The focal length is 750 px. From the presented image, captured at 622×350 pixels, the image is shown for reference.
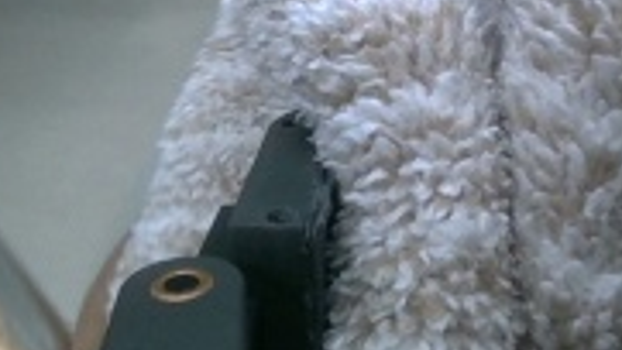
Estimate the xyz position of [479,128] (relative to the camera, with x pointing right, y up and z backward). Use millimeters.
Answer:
(18, 5, -79)

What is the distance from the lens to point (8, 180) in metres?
0.235

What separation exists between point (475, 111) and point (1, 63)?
236 mm

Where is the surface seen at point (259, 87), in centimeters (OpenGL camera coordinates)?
(-0.7, 1.2, -10.2)

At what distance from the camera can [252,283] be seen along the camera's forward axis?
0.249 feet

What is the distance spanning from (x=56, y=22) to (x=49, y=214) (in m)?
0.096

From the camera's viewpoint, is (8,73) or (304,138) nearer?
(304,138)

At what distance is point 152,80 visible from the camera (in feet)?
0.832

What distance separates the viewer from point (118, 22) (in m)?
0.279

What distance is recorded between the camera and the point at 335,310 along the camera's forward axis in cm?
8.0

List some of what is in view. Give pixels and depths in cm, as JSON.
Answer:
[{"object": "towel", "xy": [500, 56], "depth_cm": 8.1}]

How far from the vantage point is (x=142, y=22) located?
27.7 cm

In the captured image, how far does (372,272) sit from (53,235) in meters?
0.158

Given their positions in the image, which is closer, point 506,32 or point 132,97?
point 506,32

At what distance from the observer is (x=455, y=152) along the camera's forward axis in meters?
0.078

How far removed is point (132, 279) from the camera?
74 millimetres

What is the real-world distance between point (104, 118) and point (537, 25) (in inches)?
7.51
